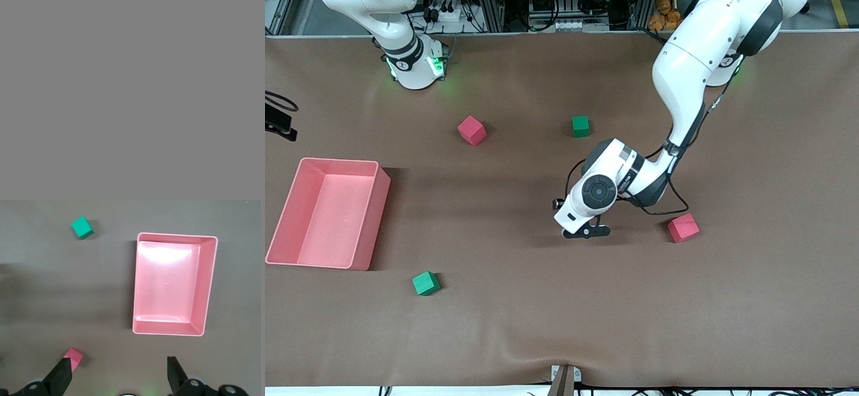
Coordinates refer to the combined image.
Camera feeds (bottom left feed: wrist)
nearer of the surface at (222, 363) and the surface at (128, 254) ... the surface at (128, 254)
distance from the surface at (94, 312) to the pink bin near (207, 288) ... 41.4 cm
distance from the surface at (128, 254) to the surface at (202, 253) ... 25.8 cm
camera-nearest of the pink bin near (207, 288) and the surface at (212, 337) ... the pink bin near (207, 288)
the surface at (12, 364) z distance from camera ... 68.4 cm
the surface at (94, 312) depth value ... 63.4 cm
